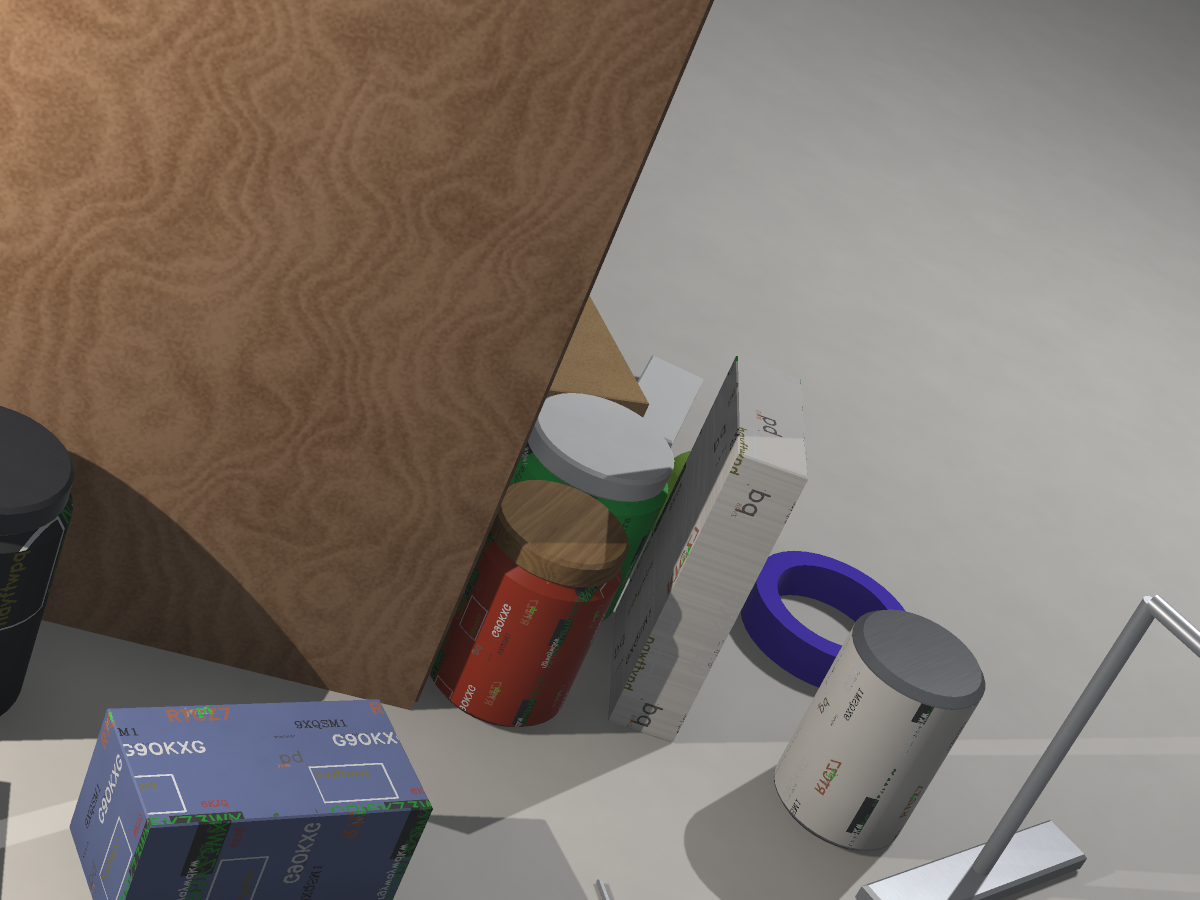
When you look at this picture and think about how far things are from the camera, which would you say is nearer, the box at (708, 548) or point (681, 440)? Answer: box at (708, 548)
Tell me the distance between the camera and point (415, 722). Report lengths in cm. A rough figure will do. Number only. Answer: 103
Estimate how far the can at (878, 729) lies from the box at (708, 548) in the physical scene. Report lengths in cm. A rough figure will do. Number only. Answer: 12
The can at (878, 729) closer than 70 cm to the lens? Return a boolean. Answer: False
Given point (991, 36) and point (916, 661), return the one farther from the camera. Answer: point (991, 36)
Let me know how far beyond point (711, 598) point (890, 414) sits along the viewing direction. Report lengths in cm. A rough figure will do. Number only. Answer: 47
